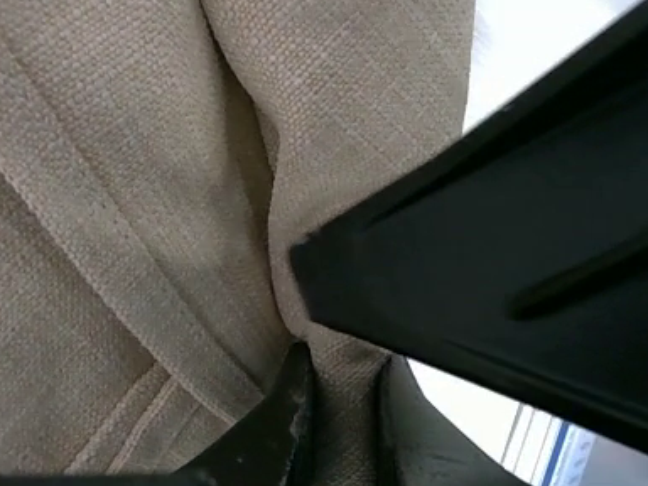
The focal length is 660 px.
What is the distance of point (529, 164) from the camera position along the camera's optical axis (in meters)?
0.088

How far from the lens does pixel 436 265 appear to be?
0.092m

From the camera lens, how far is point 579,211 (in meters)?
0.083

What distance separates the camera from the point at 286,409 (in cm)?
10.2

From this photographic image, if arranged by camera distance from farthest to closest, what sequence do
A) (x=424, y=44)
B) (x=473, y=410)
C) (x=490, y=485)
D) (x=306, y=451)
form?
(x=473, y=410), (x=424, y=44), (x=306, y=451), (x=490, y=485)

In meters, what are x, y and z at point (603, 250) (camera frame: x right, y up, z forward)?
(0.035, -0.001, 0.081)

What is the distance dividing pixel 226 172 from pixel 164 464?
0.056 meters

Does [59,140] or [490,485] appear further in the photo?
[59,140]

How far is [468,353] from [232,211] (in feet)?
0.190

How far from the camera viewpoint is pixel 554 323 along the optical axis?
83mm

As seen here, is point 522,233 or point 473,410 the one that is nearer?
point 522,233

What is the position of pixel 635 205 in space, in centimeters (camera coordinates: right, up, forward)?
(3.8, 0.5, 8.0)

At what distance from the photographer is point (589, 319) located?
8.1 cm

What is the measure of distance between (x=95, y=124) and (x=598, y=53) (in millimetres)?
71

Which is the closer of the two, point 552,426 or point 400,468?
point 400,468

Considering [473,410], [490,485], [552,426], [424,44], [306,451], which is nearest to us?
[490,485]

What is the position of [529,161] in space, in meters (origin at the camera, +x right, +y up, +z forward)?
(0.027, 0.011, 0.088)

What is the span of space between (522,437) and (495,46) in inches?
7.50

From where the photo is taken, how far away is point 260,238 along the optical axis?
13.6 centimetres

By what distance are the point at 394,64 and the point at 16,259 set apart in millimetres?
70

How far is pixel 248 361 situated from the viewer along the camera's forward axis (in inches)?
5.35

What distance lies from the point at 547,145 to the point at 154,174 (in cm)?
6.3

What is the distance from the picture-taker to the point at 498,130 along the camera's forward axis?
8.7 centimetres
